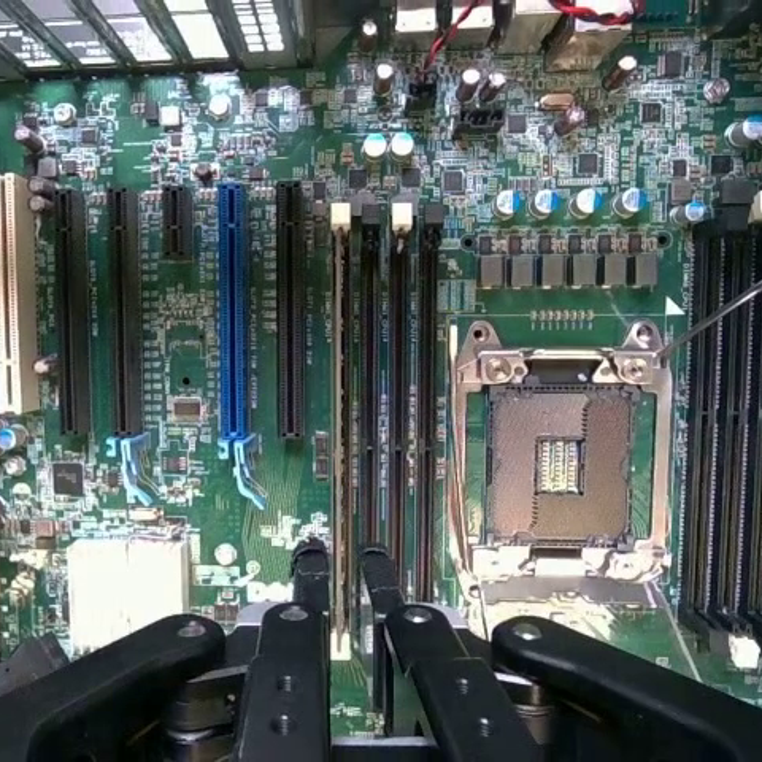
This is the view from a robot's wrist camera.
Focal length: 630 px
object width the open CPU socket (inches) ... 2.9
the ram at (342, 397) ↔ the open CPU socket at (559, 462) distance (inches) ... 3.2
